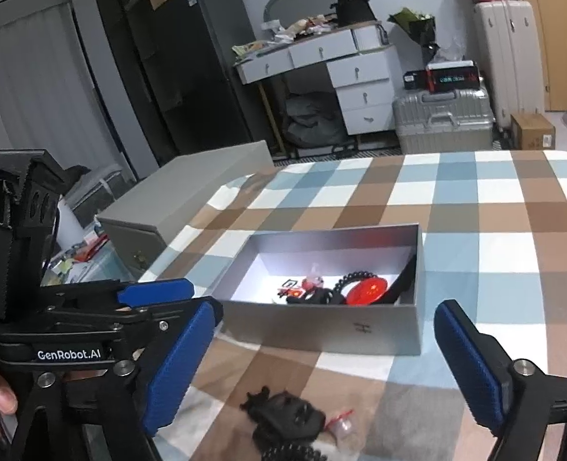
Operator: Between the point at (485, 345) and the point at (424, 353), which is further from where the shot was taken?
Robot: the point at (424, 353)
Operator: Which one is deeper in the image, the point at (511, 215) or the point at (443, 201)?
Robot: the point at (443, 201)
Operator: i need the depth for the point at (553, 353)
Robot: 15.5 cm
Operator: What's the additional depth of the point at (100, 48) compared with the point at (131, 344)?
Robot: 216.4 cm
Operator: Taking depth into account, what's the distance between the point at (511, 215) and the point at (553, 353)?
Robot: 19.4 cm
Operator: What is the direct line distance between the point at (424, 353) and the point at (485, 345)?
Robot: 16.6 cm
